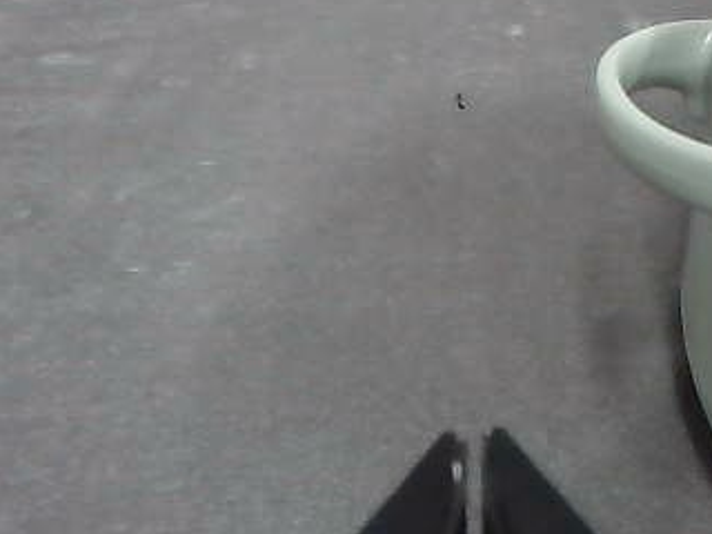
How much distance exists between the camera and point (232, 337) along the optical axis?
13.67 inches

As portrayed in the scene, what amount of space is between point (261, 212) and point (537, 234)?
111 millimetres

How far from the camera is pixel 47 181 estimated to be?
0.446m

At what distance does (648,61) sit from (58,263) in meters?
0.256

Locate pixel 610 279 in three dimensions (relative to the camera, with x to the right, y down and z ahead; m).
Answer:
(0.090, 0.005, 0.350)

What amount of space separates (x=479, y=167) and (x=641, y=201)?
2.82 inches

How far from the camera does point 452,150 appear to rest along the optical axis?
1.436 feet

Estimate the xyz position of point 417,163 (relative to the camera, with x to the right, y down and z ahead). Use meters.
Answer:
(0.026, -0.044, 0.431)

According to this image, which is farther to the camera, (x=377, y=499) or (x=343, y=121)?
(x=343, y=121)

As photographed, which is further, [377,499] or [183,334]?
[183,334]

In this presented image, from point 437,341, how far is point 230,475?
0.079 m

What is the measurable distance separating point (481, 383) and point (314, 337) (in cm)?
6.1

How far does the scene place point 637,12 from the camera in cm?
54.8

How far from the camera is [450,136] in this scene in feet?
1.469

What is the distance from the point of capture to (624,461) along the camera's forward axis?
28.1 cm

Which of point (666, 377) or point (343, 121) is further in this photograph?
point (343, 121)

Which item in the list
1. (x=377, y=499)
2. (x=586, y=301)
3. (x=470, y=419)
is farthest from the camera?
(x=586, y=301)

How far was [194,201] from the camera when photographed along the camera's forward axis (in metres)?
0.421

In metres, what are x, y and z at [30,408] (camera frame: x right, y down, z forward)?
(-0.099, 0.043, 0.329)

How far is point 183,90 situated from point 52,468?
0.825 ft

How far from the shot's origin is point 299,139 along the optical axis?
45.8 centimetres

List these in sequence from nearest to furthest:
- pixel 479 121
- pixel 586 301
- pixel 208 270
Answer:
pixel 586 301, pixel 208 270, pixel 479 121

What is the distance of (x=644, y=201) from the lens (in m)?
0.388
